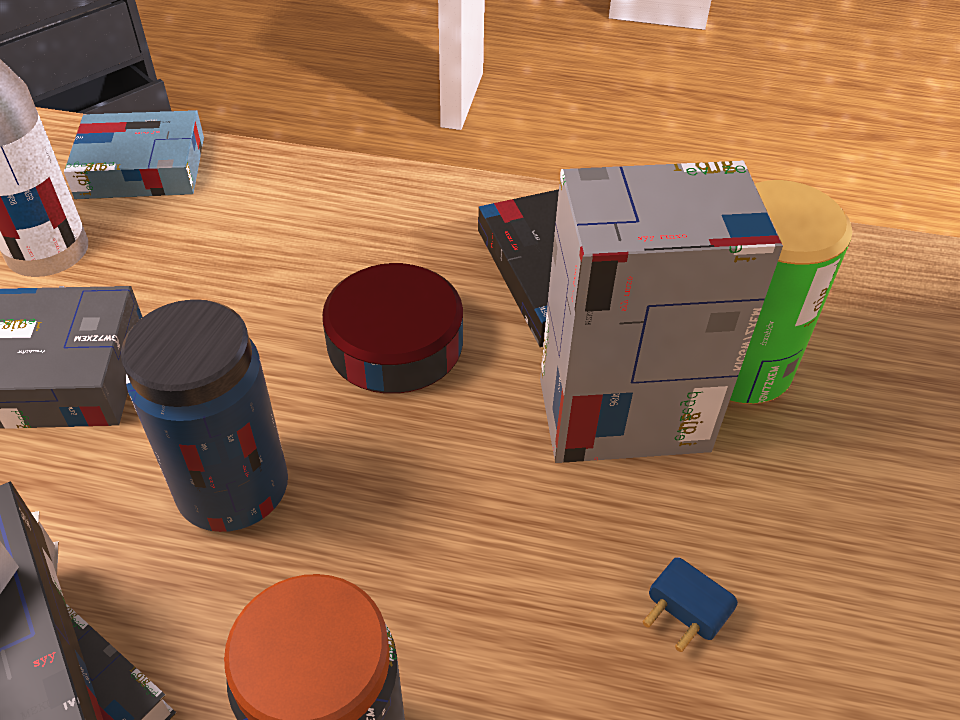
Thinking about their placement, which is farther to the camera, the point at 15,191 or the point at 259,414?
the point at 15,191

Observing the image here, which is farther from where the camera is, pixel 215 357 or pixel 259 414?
pixel 259 414

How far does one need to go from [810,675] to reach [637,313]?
0.194 metres

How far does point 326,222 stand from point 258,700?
0.407 meters

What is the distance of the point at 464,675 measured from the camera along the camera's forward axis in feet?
1.463

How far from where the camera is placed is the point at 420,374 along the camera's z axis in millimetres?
547

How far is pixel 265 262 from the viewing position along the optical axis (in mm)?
635

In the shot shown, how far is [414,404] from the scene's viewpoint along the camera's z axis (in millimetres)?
555

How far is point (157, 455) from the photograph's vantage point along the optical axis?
0.453 meters

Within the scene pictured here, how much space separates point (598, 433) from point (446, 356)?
10.4 centimetres

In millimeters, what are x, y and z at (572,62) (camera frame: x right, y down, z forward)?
(230, -741, 2313)

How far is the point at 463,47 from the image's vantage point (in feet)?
6.491

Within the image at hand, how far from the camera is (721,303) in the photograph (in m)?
0.440

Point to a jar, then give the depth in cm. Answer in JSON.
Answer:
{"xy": [206, 413], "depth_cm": 41.9}

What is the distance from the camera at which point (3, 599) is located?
14.52 inches

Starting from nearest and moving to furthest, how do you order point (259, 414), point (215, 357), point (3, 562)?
point (3, 562), point (215, 357), point (259, 414)

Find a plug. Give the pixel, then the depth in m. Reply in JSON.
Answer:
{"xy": [690, 601], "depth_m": 0.457}

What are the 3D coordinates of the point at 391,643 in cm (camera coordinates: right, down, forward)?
(-3.4, 10.7, 35.2)

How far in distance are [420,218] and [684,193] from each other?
26.9 cm
